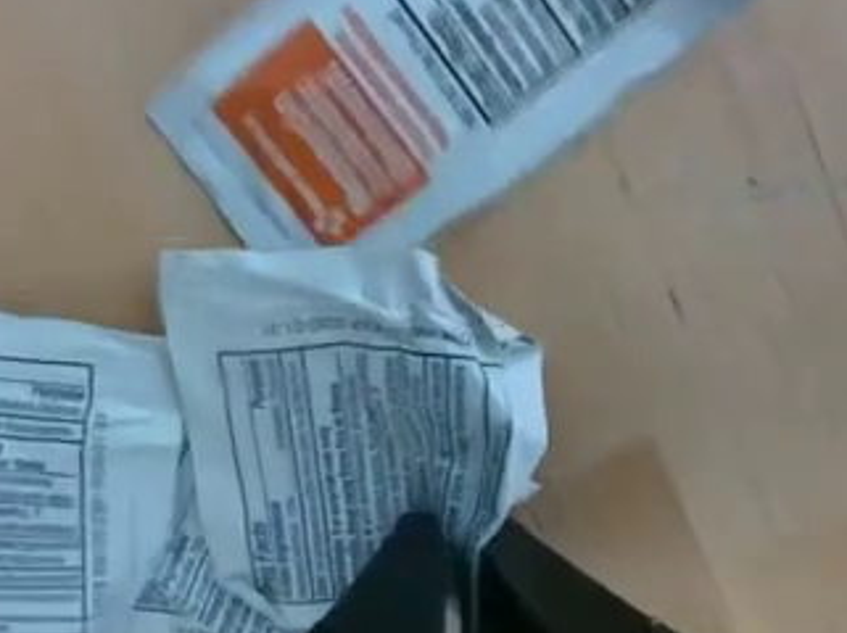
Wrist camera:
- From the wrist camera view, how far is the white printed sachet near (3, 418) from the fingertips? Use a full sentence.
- The gap from the gripper tips to the white printed sachet near (3, 418) is around 6.2 centimeters.
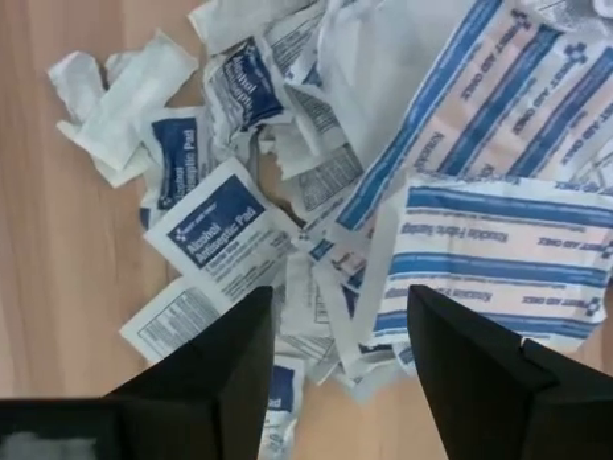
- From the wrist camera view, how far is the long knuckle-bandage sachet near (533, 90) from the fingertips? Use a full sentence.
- The gap from the gripper tips to the long knuckle-bandage sachet near (533, 90) is around 8.1 centimeters.
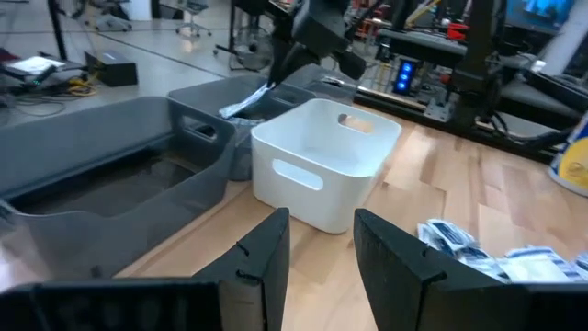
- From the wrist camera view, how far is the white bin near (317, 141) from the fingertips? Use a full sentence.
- The gap from the gripper tips to the white bin near (317, 141) is around 35.7 centimeters.
